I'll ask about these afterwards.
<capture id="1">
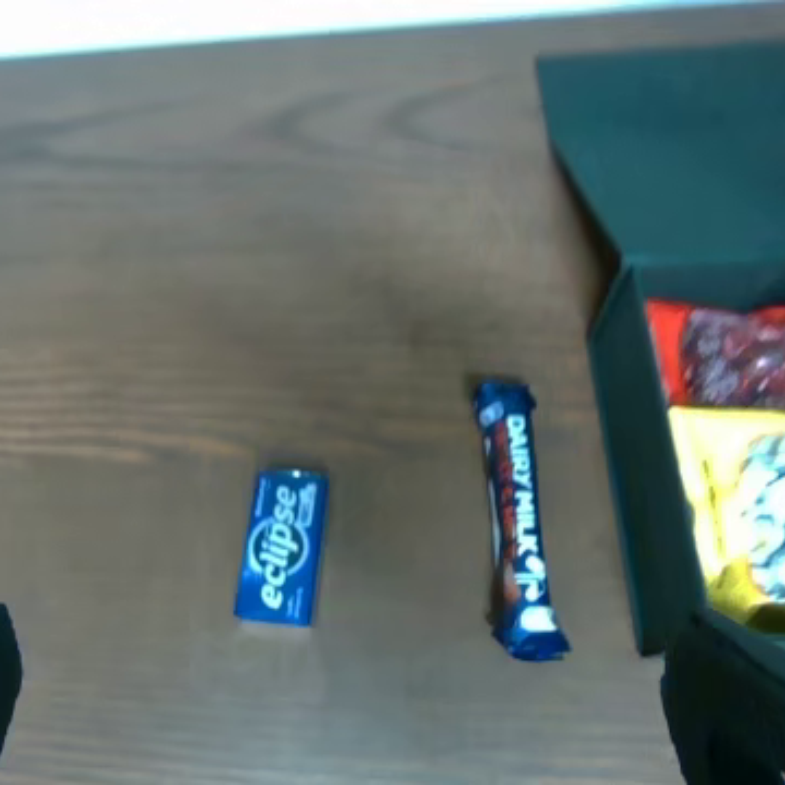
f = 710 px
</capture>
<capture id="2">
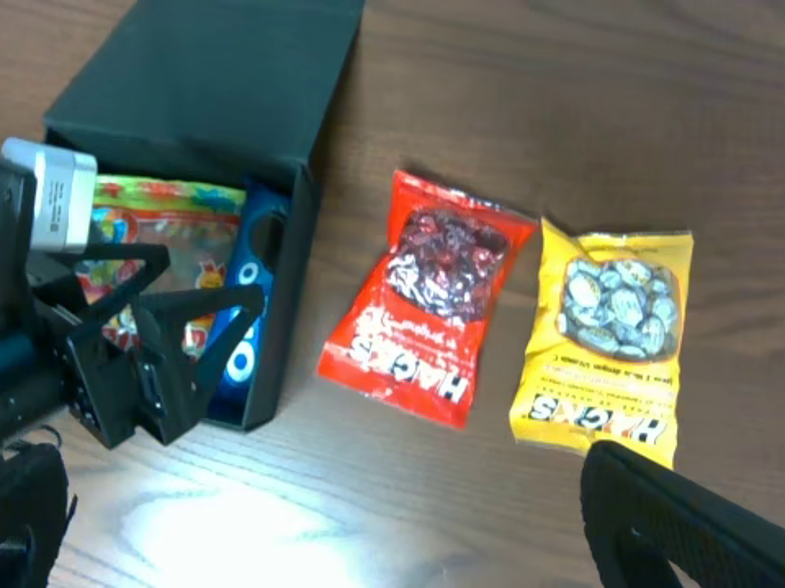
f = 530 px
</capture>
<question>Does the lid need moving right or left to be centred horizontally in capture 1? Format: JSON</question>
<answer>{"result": "left"}</answer>
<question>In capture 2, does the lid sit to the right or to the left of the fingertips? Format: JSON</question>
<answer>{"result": "left"}</answer>
